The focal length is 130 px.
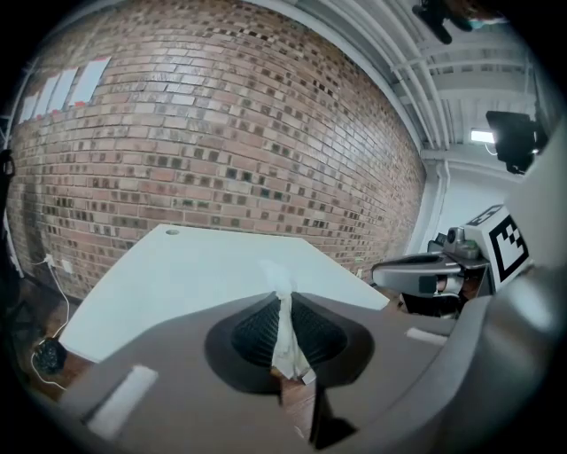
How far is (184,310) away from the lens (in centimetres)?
19.2

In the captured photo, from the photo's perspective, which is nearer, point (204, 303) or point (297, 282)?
point (204, 303)

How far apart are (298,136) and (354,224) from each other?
840mm

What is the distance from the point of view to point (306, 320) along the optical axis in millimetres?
75

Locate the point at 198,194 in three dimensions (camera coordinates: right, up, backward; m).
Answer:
(-0.394, 0.148, -0.548)

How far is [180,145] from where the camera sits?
44.9cm

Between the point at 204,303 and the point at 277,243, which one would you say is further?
the point at 277,243

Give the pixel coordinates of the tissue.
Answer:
(285, 326)

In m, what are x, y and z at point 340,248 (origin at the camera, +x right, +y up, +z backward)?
(0.494, -0.191, -1.087)

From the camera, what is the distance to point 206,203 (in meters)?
0.58

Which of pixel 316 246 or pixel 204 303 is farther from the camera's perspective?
pixel 316 246

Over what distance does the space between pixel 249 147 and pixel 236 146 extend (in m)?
0.06

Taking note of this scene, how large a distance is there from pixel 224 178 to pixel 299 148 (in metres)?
0.43

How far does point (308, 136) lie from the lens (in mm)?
683

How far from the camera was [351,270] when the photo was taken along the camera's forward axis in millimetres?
1283

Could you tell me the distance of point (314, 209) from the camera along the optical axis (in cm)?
84.7

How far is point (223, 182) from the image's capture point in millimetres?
582

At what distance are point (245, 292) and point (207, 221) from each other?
1.488 ft
